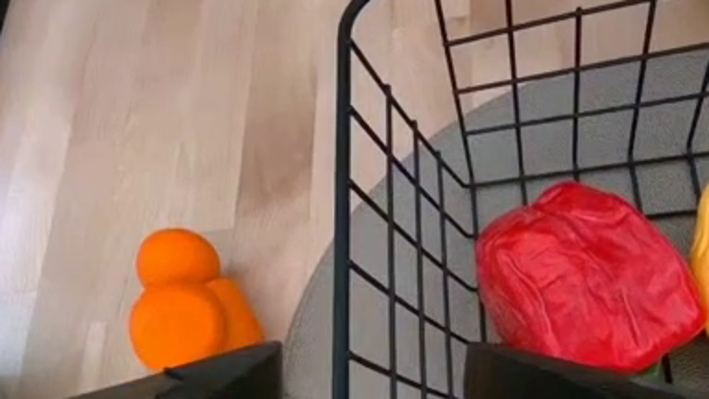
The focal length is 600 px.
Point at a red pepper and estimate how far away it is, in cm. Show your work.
Pixel: (589, 278)
Opposite edges: (498, 335), (666, 238)
Apparent size = sqrt((666 - 498)**2 + (335 - 238)**2) = 194 px
Actual size ~ 7.1 cm
Depth = focal length * actual size / apparent size = 600 * 7.1 / 194 = 22.0 cm
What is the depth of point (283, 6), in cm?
41.4
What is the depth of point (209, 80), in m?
0.41
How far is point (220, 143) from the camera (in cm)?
39.0
